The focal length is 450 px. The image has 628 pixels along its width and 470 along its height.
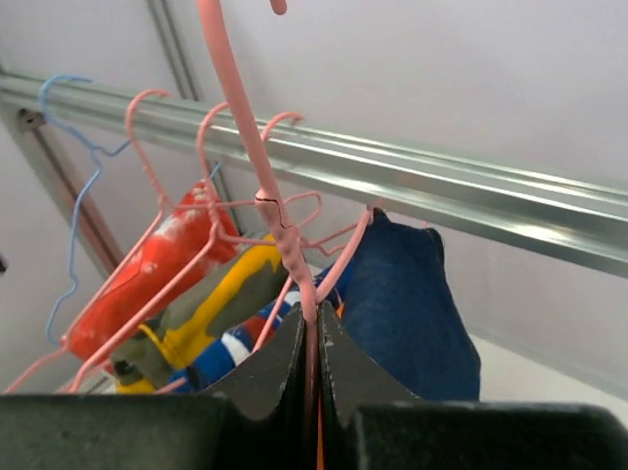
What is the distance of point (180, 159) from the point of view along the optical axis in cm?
91.3

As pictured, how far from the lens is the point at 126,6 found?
2.435 ft

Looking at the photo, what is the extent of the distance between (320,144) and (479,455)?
0.805ft

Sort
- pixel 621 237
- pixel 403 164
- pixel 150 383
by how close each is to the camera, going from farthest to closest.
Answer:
pixel 150 383 > pixel 403 164 > pixel 621 237

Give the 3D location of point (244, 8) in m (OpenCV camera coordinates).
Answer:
(-0.104, -0.339, 0.687)

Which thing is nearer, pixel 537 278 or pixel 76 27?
pixel 537 278

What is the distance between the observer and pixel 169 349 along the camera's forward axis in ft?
1.483

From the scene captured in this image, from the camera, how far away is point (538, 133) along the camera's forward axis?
0.515 metres

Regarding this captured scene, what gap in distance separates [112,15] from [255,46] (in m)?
0.234

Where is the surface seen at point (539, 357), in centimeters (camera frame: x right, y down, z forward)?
(35.5, 19.3, 69.6)

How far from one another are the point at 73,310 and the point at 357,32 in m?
0.670

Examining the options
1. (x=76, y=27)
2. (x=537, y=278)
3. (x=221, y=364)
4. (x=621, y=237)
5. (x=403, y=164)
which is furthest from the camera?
(x=76, y=27)

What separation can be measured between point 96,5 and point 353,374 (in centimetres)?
80.3

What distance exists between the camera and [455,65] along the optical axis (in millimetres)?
534

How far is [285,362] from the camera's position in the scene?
0.311ft

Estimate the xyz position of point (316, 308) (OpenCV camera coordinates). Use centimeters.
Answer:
(0.1, 2.2, 13.4)

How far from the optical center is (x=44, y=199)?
72.0 cm

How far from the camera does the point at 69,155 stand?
25.18 inches

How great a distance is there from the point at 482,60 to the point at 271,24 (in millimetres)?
321

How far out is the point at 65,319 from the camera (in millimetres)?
806

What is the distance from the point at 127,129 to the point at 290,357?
0.323 meters

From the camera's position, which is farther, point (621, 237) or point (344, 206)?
point (344, 206)

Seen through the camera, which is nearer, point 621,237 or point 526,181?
point 621,237
